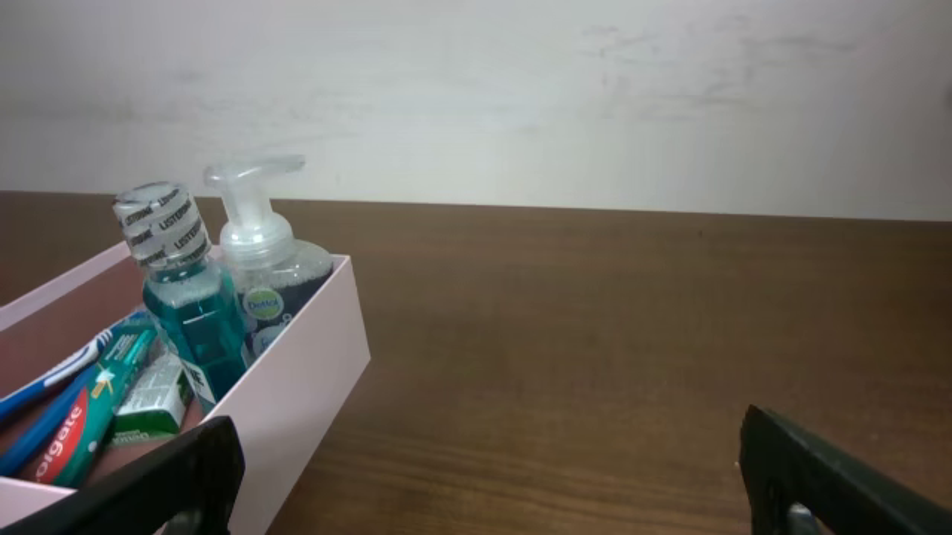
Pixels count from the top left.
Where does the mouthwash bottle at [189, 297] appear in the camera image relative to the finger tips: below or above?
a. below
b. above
b
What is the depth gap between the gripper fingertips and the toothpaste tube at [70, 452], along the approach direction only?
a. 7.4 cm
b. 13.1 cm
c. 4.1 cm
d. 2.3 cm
b
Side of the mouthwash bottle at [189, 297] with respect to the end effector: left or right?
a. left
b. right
a
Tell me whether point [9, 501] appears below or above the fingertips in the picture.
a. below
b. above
a
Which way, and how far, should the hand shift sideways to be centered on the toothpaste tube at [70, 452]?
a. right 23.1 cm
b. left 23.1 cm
b
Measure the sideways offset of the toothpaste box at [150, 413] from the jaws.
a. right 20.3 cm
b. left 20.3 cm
b
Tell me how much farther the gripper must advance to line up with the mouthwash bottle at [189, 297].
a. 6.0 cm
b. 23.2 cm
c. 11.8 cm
c
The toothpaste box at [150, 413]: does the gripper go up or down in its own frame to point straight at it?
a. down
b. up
a
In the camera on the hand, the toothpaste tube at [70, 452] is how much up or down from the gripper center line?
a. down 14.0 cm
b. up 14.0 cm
a
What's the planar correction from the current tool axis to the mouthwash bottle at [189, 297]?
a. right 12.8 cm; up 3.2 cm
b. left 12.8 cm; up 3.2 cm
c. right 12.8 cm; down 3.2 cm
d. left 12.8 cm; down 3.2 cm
d
